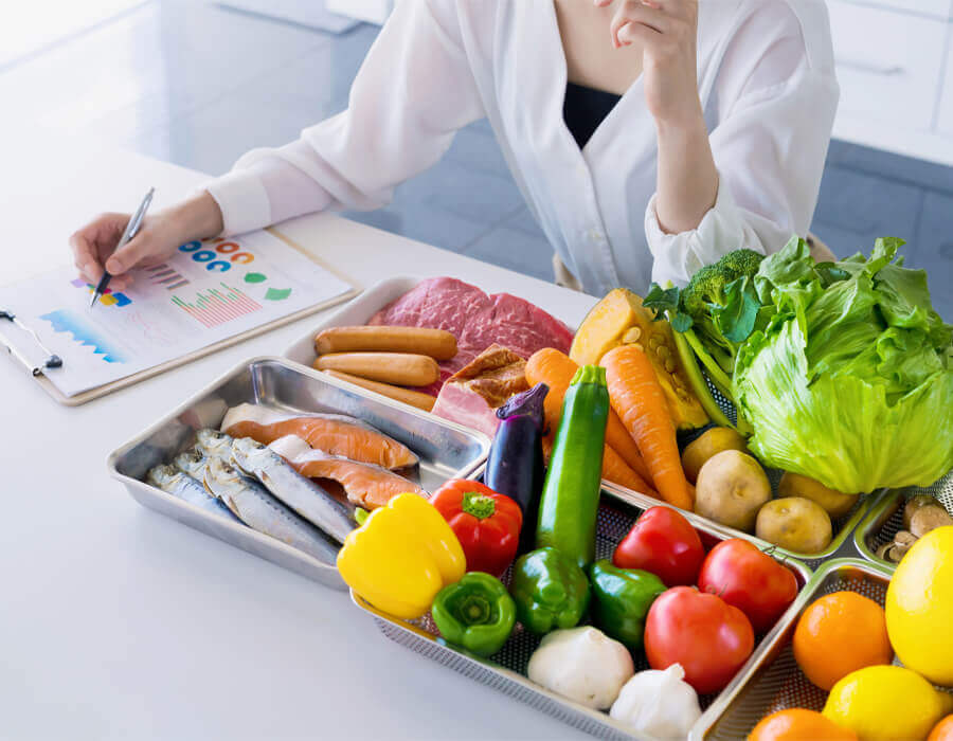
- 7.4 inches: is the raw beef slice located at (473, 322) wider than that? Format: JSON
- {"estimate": false}
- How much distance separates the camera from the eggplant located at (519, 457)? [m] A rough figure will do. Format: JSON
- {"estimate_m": 1.18}
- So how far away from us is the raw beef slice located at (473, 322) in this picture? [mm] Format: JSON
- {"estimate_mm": 1446}
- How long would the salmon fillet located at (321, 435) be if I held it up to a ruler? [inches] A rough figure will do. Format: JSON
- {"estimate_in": 6}
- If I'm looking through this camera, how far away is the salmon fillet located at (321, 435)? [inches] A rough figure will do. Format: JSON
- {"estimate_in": 51}
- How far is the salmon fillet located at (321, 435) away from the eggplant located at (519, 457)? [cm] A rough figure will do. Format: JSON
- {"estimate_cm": 19}
